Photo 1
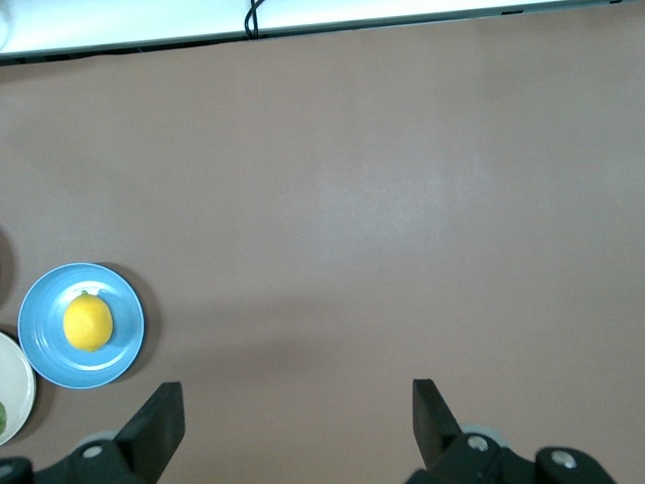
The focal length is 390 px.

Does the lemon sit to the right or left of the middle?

left

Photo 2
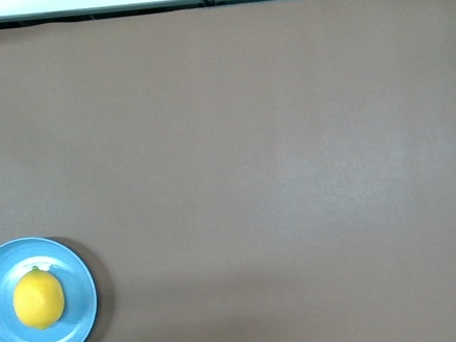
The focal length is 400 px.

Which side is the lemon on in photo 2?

left

